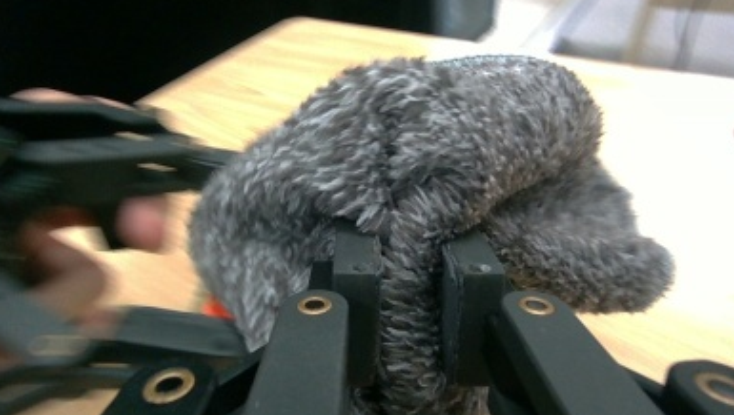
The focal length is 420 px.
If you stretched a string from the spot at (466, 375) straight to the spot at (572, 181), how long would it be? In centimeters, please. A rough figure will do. 6 cm.
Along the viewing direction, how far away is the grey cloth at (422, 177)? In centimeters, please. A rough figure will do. 8 cm.
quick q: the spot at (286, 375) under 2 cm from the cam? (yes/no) No.
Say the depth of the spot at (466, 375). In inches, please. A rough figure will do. 3 in.
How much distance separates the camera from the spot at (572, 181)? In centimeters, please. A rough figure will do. 10 cm.
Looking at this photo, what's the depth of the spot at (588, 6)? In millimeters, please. 1835 mm.
